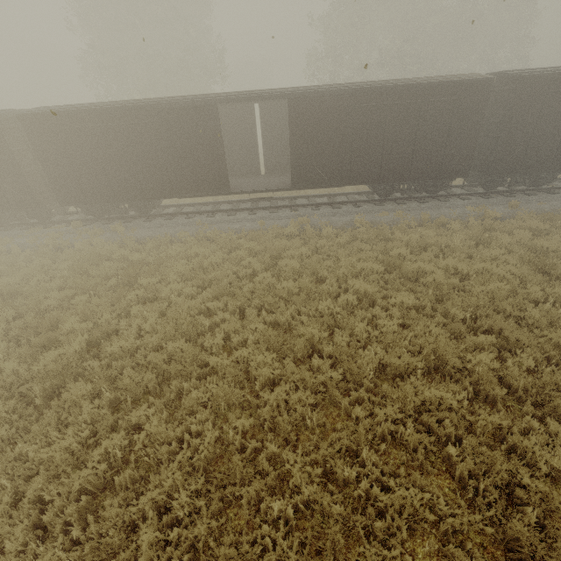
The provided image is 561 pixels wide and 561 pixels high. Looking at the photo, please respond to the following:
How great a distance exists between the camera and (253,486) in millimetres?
4055

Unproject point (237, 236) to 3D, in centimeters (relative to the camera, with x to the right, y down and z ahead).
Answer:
(-182, -186, 1180)

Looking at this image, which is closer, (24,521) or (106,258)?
(24,521)

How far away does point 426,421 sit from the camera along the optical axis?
483cm

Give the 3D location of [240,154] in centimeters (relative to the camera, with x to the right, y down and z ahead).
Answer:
(-214, -674, 1503)

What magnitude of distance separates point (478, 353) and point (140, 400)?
7098 mm

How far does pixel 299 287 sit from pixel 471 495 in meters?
5.95

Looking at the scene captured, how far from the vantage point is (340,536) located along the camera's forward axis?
3.26 metres

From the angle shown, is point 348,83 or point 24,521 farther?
point 348,83

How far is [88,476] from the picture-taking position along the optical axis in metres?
4.21

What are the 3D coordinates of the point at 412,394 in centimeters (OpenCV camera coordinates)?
(234, 203, 498)

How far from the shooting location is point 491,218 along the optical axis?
11.2 metres

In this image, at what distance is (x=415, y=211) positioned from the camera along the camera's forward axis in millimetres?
12984

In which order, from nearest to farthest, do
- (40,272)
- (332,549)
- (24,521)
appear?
1. (332,549)
2. (24,521)
3. (40,272)

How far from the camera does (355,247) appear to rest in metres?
10.5

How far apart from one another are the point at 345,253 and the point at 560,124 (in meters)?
10.7

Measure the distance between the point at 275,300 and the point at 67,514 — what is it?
551 cm

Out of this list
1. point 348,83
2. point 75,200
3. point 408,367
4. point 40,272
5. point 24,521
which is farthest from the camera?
point 75,200

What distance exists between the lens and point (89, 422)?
5.12 m

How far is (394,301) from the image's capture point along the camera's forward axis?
7.21m

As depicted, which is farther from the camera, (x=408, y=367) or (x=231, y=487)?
(x=408, y=367)
